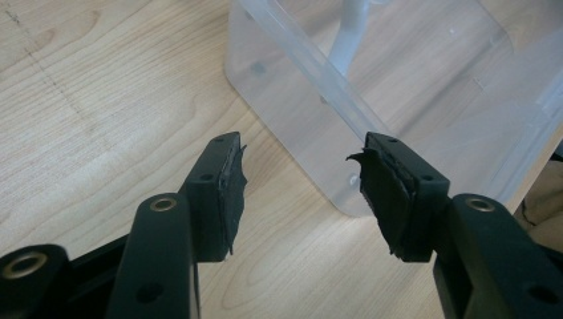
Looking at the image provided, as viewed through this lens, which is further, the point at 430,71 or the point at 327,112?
the point at 430,71

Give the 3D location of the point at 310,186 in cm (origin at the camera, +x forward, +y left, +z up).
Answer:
(22.5, -2.2, -2.1)

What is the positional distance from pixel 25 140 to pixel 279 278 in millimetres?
190

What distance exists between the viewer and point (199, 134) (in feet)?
0.70

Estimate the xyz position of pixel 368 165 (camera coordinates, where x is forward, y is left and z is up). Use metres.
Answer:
(0.113, -0.034, -0.002)

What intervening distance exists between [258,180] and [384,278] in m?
0.12

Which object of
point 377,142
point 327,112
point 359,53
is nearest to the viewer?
point 377,142

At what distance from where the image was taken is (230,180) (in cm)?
8.9

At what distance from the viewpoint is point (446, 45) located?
30.0 centimetres

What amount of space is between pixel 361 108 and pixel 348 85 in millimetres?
12

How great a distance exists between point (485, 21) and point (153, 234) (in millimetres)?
410

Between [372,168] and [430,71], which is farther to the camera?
[430,71]

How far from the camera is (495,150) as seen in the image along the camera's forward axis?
17.2 centimetres

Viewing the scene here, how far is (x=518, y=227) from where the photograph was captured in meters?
0.06

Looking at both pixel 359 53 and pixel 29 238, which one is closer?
pixel 29 238

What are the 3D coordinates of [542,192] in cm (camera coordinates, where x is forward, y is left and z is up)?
(31.9, -29.1, -3.6)

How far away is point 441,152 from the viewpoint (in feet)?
0.83

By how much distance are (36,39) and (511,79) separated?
0.44 m

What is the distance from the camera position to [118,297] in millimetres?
49

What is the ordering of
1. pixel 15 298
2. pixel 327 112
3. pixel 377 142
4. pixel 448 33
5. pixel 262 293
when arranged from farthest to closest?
pixel 448 33
pixel 262 293
pixel 327 112
pixel 377 142
pixel 15 298

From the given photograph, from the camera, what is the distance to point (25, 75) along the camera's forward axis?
0.635 feet

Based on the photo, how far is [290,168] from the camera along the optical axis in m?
0.22

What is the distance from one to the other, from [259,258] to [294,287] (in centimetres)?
3.2
